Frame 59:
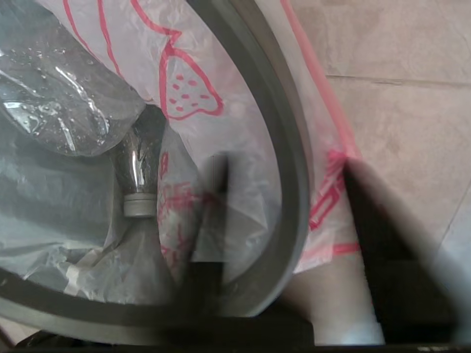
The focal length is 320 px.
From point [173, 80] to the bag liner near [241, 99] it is 0.024 meters.
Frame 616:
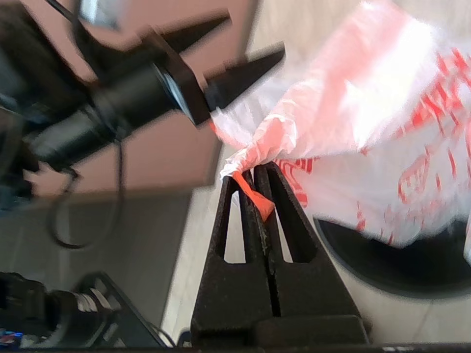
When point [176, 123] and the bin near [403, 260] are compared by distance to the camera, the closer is the bin near [403, 260].
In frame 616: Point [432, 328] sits 0.620 meters from the camera.
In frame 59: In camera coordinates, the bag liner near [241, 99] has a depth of 0.108 meters.
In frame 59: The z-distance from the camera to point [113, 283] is 0.239 meters.
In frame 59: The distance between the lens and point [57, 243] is 0.230 meters.
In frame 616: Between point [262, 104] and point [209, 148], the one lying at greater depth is point [209, 148].
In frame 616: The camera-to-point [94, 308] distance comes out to 0.502 meters.
